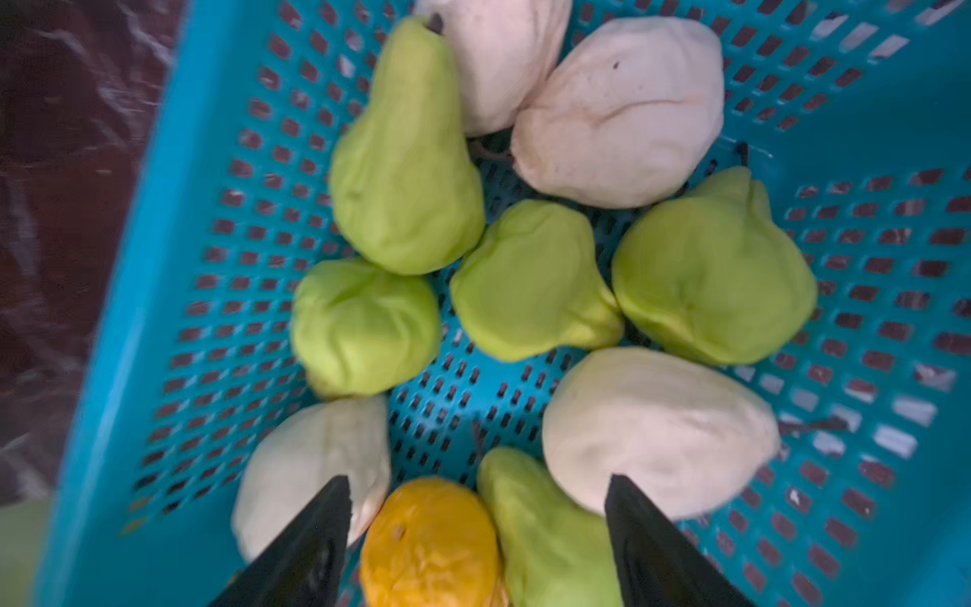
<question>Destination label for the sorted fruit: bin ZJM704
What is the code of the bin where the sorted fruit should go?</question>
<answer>ZJM704</answer>
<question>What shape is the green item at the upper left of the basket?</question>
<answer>Pear-shaped, narrow at the top</answer>
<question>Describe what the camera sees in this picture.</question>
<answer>A blue plastic basket with perforated sides and bottom holds a number of fruit-like items that look like pears, in green, off-white and orange. Two dark gripper fingers reach in from the bottom edge. A dark brown surface is visible outside the basket on the left.</answer>
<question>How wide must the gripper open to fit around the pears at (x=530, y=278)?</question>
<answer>Approx. 6.6 cm.</answer>
